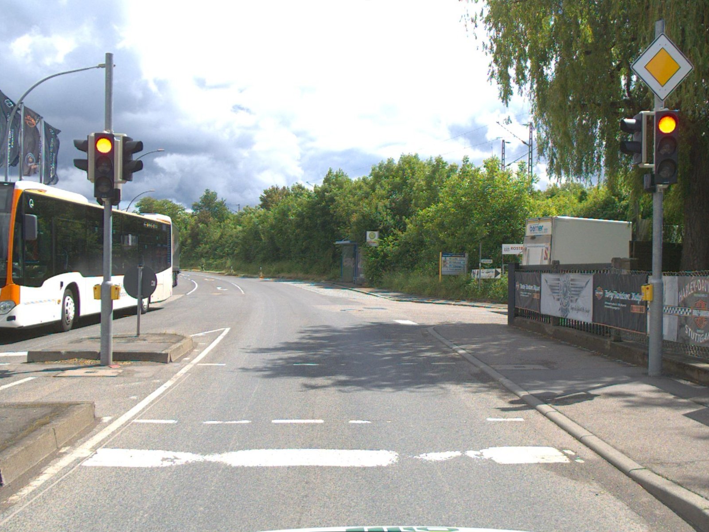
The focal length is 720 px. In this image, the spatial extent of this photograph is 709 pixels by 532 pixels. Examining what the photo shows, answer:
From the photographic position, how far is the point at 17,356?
38.2ft

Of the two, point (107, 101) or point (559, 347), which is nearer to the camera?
point (107, 101)

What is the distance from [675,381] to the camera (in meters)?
8.48

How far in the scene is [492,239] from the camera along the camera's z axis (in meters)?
35.9

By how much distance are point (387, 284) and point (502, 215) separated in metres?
8.31

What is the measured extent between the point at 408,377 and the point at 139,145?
4.94m

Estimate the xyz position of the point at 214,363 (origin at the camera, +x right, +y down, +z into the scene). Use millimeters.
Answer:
(-2098, 1394, 10738)

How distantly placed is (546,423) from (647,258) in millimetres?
15811

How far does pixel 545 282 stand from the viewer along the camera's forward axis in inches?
585

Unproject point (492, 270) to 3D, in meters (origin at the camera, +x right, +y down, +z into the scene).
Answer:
(6.61, 0.20, 34.06)

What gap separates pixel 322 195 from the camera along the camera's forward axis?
203 ft

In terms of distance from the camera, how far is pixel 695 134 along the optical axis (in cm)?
1837

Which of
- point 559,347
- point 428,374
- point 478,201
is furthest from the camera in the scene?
point 478,201

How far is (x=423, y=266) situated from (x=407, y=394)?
33.4 m

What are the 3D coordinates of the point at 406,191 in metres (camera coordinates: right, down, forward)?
(3.44, -4.75, 47.55)

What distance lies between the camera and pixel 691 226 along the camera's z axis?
1994 centimetres

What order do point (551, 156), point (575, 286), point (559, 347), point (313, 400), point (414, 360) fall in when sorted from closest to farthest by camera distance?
point (313, 400) → point (414, 360) → point (559, 347) → point (575, 286) → point (551, 156)

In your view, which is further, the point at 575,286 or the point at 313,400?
the point at 575,286

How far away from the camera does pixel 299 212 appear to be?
208ft

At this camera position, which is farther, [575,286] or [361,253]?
[361,253]

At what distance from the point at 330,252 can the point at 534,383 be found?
2076 inches

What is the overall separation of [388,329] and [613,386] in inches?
328

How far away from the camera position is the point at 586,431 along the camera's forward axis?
638cm
